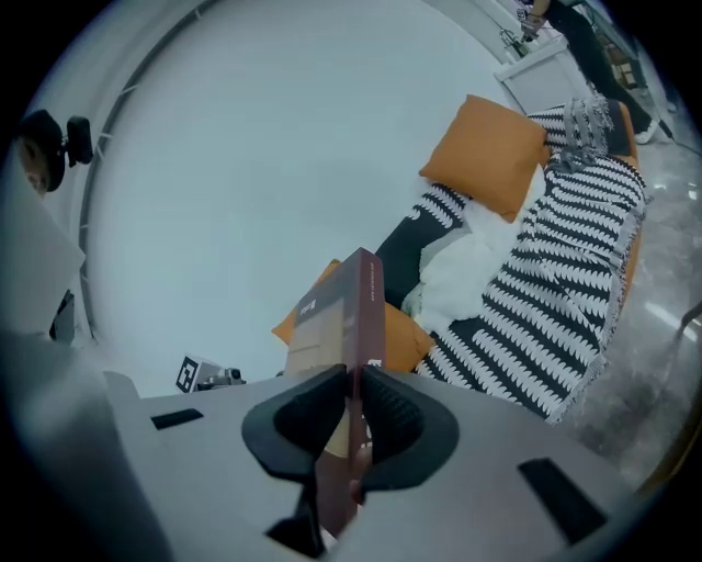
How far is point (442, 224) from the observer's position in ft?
2.00

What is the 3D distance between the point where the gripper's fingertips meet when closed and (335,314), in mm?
43

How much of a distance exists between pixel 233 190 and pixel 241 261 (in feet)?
1.05

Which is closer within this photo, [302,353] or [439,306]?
[302,353]

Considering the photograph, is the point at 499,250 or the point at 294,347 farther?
the point at 499,250

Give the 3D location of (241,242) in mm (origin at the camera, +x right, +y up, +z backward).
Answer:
(-495, 188, -642)

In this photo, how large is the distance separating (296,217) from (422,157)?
61.9cm

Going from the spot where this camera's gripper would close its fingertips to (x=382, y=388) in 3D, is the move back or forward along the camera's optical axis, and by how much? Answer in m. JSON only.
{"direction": "back", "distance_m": 0.023}

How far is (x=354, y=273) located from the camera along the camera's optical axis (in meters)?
0.14

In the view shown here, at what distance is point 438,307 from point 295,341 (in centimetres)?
52.1

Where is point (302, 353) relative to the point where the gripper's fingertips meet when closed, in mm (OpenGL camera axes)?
(-44, -17, -49)

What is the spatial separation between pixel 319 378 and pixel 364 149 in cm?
78.7

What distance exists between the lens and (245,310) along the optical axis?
742mm

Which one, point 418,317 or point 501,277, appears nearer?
point 501,277

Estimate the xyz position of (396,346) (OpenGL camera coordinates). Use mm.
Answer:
(136, -196, -498)

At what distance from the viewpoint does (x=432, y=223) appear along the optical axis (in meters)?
0.62

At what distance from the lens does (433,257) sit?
23.78 inches

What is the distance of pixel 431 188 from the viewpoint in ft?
2.03

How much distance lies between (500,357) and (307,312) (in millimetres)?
474

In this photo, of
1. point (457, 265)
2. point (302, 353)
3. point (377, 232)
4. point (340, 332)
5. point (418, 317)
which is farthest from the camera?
point (377, 232)

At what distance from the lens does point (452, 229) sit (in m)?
0.61

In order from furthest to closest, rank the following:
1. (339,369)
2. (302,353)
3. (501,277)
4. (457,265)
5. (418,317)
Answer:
(418,317) → (457,265) → (501,277) → (302,353) → (339,369)

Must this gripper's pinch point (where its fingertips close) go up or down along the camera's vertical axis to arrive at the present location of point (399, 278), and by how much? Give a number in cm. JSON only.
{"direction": "up", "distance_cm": 7.9}

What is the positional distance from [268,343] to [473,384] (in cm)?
90.8

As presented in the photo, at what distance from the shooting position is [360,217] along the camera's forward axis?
671 millimetres

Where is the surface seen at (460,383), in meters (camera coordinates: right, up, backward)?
(0.290, -0.270, -0.367)

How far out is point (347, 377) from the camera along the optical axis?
0.11 meters
